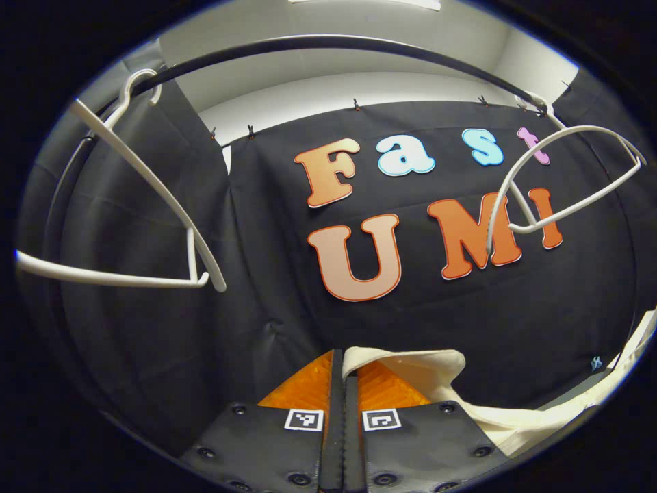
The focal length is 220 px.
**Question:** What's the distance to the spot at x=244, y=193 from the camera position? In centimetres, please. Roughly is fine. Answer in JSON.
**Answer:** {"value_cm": 87}

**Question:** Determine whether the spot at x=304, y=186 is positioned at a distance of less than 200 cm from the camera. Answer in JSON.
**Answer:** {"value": true}

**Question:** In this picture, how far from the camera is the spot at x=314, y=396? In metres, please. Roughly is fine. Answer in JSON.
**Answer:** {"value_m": 0.08}

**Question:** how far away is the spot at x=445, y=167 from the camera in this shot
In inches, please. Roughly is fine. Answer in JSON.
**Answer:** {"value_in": 29}

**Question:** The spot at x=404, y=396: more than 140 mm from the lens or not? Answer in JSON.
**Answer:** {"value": false}

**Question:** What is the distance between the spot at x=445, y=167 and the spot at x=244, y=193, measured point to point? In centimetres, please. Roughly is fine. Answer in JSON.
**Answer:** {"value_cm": 84}

